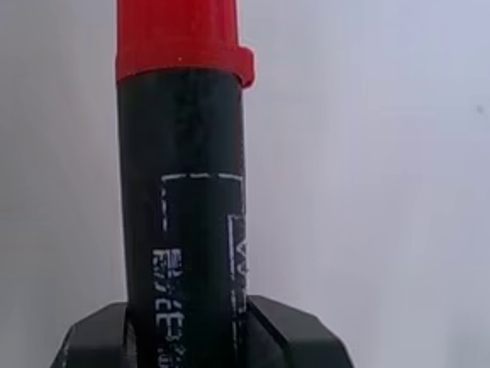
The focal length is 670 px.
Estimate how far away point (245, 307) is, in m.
0.090
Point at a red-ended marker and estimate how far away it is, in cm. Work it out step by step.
Location: (185, 68)
Endpoints: (125, 269), (244, 267)
Apparent size = √((244 − 125)² + (269 − 267)²) = 119 px
True size ≈ 1.6 cm
Depth = focal length × true size ÷ apparent size = 670 × 1.6 ÷ 119 = 9.0 cm
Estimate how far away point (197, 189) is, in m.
0.086
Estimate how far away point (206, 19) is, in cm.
8.6
